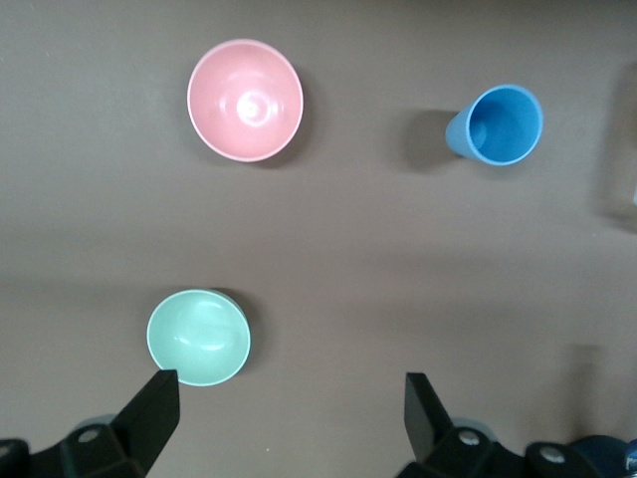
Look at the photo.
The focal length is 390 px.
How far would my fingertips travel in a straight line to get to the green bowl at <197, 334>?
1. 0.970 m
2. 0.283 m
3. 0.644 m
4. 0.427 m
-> 4. 0.427 m
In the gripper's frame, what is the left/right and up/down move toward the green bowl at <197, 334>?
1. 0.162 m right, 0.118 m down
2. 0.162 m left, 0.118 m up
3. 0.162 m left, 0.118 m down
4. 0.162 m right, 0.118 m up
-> 3. 0.162 m left, 0.118 m down
